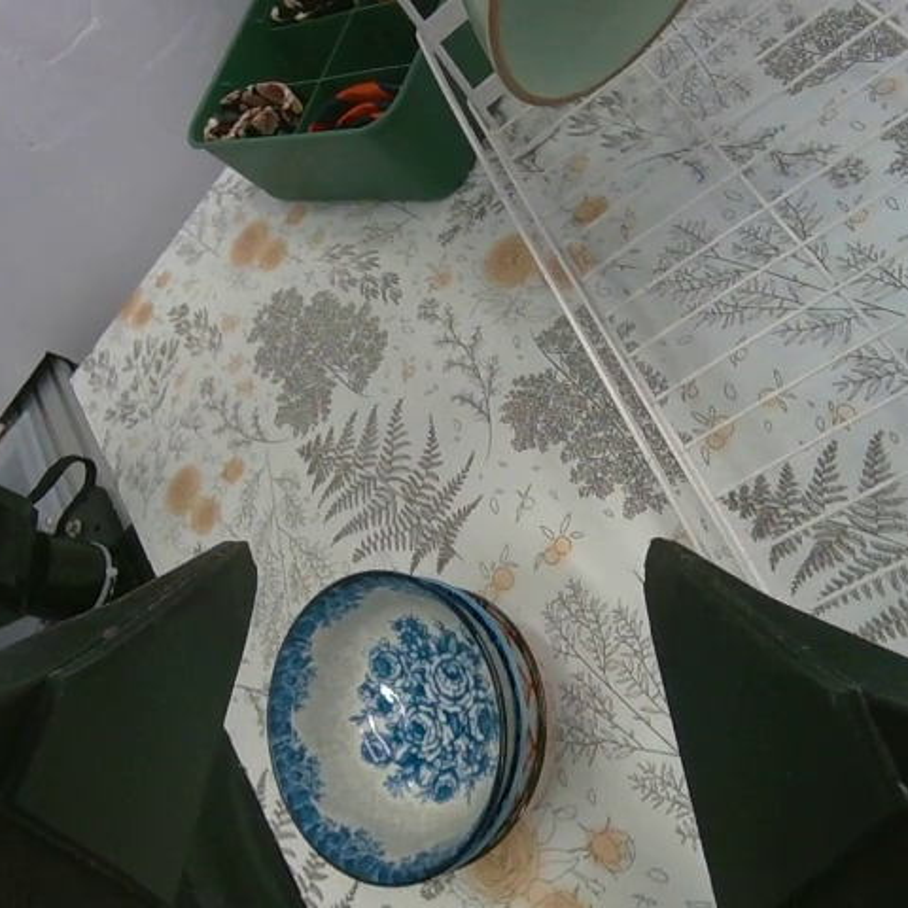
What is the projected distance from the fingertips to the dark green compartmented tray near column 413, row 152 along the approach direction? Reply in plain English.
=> Looking down the gripper's axis, the fingertips are behind the dark green compartmented tray by 367 mm.
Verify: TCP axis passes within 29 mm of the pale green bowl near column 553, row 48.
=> No.
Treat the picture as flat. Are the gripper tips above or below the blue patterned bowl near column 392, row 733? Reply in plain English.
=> The gripper tips appear above the blue patterned bowl near column 392, row 733 in the picture.
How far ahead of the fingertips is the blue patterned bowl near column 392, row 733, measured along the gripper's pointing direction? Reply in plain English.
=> To be level with the blue patterned bowl near column 392, row 733, the gripper must still advance 42 mm.
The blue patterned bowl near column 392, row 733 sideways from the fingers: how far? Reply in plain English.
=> The horizontal offset in the image from the tool tip to the blue patterned bowl near column 392, row 733 is 27 mm left.
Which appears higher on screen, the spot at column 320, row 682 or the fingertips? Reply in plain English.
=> The fingertips are higher in the shot.
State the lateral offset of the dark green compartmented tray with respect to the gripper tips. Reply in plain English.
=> The side-to-side move that centers the gripper on the dark green compartmented tray is 26 mm left.
